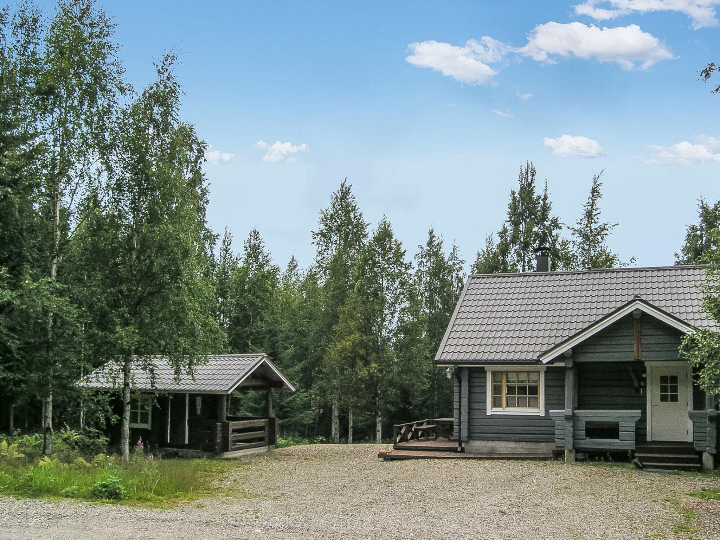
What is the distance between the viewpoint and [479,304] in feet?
67.2

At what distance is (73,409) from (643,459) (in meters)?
13.1

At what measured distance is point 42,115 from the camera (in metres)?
16.2

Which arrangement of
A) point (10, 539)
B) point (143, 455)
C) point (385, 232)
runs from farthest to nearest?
point (385, 232)
point (143, 455)
point (10, 539)

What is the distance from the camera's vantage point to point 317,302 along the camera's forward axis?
3591 centimetres

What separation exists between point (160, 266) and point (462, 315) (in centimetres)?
855

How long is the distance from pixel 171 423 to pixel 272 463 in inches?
163

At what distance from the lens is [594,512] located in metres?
10.5

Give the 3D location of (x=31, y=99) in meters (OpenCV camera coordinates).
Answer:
(-7.32, -3.80, 16.05)

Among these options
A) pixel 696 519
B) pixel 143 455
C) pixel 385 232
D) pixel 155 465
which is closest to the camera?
pixel 696 519

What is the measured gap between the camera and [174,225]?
1590 cm

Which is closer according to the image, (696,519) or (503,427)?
(696,519)

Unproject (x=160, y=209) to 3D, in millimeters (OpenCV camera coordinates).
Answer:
(-4457, -1347, 16078)

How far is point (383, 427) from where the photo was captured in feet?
114

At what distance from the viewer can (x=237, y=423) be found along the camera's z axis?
20.5 m

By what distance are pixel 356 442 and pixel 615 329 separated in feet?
68.2

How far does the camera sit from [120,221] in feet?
52.2

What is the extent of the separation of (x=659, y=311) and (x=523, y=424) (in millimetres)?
4449

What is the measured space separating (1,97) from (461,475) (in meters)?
13.0

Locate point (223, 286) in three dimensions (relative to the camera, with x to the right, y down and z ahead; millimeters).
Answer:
(-6945, 829, 36500)

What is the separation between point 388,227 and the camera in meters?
31.2

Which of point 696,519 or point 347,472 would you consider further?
point 347,472
